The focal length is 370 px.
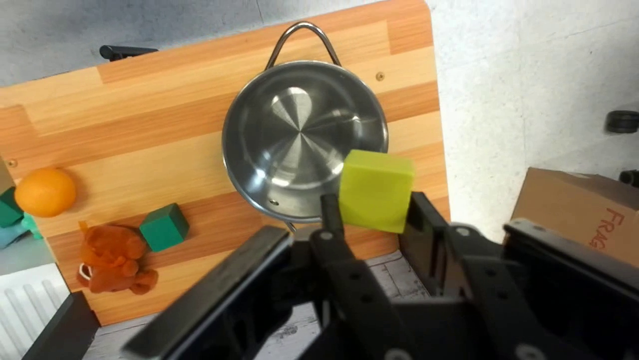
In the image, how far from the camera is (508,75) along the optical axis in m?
0.869

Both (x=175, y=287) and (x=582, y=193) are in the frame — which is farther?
(x=582, y=193)

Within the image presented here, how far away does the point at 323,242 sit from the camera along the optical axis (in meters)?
0.120

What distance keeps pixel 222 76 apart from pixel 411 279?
0.250 metres

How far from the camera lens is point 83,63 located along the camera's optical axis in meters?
0.791

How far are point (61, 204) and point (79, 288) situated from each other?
0.103 m

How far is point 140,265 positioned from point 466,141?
79.4cm

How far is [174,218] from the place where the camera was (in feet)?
1.065

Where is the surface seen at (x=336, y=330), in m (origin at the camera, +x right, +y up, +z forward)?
(0.004, -0.033, 0.080)

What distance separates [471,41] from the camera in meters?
0.836

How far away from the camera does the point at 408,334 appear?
75 mm

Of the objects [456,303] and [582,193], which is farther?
[582,193]

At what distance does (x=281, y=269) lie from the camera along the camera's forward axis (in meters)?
0.112

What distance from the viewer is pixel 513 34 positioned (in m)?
0.840

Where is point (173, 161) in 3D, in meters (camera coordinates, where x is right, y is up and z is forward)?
(-0.131, 0.016, 0.331)

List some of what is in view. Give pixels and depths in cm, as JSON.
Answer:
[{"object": "pot", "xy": [299, 134], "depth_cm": 32.7}]

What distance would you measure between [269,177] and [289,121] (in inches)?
2.11

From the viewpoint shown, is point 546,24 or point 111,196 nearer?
point 111,196
